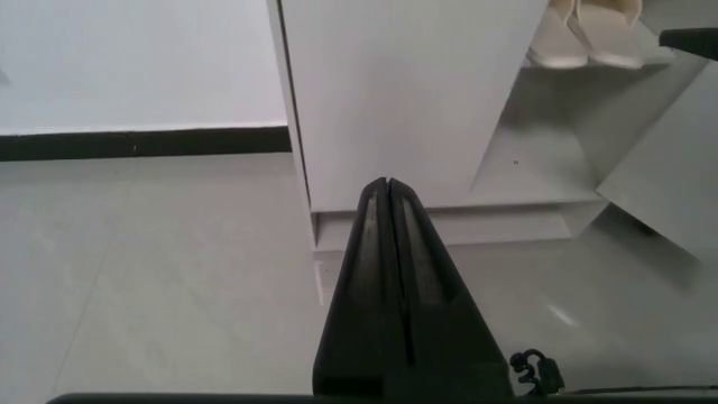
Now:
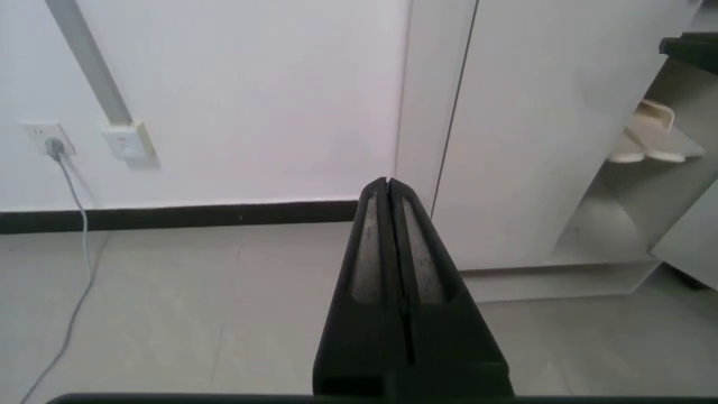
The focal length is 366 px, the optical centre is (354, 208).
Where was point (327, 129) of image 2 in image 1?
[202, 29]
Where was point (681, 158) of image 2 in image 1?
[637, 64]
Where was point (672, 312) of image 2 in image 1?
[621, 262]
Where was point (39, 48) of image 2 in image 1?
out of view
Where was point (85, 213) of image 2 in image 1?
out of view
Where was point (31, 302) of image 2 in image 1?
out of view
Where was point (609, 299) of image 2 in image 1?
[551, 245]
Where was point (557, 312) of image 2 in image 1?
[486, 259]
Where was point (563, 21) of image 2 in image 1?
out of view
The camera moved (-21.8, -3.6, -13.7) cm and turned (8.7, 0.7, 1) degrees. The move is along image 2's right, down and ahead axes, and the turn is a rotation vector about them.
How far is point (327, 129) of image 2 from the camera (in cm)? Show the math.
Same point in image 1: (202, 29)
Lens distortion: small
Corrected for the turn = (202, 29) rotated by (-8.7, -0.7, -1) degrees = (203, 95)
Parallax in x = 203 - 327 = -124 px
Pixels from centre = 203 - 354 = -151 px
Depth = (focal length * move right - pixels from centre * move ahead) / parallax = (366 * (-21.8) - (-151) * (-13.7)) / (-124) = (-7978.8 - 2068.7) / (-124) = -10047.5 / (-124) = 81.0 cm
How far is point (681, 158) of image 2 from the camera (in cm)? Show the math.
Same point in image 1: (637, 64)
Lens distortion: too large to triangulate
Depth by eye ~ 62.7 cm
